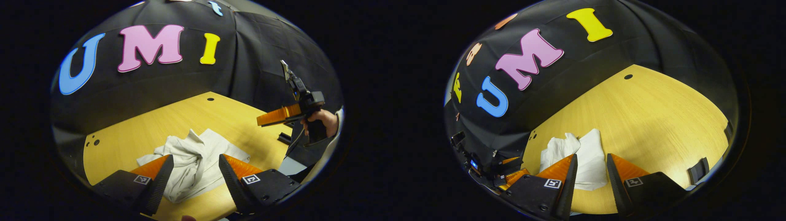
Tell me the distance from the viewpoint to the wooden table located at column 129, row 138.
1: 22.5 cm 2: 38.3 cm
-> 2
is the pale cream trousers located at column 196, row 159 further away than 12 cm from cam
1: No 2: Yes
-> 2
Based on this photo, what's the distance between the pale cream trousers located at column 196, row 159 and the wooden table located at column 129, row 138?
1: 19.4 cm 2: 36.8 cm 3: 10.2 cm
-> 2
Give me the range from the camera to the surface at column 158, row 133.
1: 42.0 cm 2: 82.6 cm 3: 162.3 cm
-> 1
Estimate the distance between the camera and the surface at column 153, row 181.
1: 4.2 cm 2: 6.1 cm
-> 2
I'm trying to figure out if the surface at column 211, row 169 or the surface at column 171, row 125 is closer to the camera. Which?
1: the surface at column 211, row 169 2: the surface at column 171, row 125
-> 1
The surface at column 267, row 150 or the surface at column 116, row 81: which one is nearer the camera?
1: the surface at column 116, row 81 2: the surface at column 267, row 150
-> 2
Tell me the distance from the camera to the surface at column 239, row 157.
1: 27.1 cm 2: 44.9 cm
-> 1
